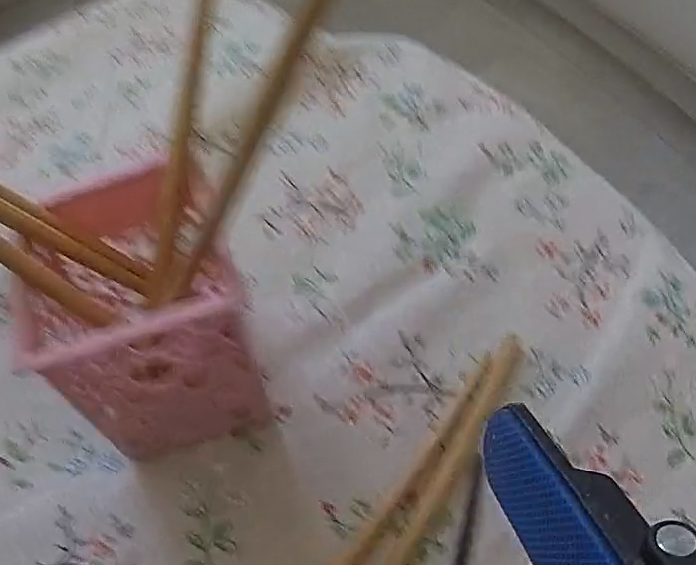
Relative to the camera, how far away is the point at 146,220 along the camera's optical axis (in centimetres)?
23.3

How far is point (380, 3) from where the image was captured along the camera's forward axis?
3.062ft

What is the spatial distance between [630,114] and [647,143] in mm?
58

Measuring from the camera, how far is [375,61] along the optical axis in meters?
0.41

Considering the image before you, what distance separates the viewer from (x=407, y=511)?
0.802ft

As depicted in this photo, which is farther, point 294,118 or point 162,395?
point 294,118

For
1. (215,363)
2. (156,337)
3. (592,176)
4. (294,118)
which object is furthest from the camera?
(294,118)

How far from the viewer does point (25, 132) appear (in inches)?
14.73

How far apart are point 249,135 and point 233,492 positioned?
160 mm

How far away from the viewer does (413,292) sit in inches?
11.97

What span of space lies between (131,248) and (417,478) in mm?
154

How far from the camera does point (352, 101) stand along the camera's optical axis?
389mm

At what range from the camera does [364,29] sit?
2.920ft

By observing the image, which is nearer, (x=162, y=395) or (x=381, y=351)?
(x=162, y=395)

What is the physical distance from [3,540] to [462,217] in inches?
11.17

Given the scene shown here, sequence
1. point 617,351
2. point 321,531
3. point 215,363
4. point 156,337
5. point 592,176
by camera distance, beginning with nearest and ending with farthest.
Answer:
point 156,337 → point 215,363 → point 321,531 → point 617,351 → point 592,176

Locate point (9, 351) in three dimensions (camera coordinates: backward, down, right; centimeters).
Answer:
(-28.6, 3.9, -17.5)

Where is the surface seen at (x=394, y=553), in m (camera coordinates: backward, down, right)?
(-0.231, 0.109, 0.022)

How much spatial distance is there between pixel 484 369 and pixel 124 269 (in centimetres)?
16.6

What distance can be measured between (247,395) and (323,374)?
0.05m

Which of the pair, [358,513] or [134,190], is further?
[358,513]

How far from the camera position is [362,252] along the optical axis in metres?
0.32

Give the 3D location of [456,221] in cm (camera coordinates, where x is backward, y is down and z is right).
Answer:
(-32.9, -3.2, 5.9)
